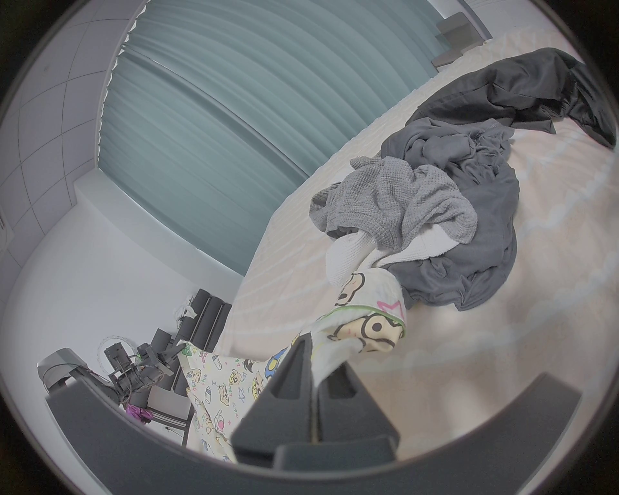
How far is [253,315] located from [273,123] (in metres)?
1.226

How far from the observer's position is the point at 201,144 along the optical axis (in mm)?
1116

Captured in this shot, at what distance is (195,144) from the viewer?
3.652ft

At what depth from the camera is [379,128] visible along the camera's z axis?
1.900 feet

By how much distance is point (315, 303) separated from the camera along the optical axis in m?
0.286

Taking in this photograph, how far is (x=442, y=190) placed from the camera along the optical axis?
0.403ft

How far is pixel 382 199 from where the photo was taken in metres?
0.163

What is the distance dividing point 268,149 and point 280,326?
1.268m

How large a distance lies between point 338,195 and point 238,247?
75.17 inches

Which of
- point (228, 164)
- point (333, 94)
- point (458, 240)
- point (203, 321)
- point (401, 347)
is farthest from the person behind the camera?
point (203, 321)

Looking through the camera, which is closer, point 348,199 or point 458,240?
point 458,240

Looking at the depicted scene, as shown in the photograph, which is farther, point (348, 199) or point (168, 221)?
point (168, 221)

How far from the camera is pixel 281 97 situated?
0.888m

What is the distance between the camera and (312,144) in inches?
43.62

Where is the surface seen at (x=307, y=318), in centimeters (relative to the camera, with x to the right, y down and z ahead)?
(-0.4, 12.4, 27.9)

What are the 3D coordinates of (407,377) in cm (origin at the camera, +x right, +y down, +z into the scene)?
(9.2, 12.0, 11.7)

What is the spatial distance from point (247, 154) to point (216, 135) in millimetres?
316

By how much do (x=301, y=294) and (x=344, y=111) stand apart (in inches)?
47.50

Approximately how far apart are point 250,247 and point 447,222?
1977 mm

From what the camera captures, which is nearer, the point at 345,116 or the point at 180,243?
the point at 345,116

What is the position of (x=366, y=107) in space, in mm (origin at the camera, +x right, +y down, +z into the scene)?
(385, -950, 888)

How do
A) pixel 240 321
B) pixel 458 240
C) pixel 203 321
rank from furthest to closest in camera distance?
1. pixel 203 321
2. pixel 240 321
3. pixel 458 240

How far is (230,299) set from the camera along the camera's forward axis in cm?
200.6
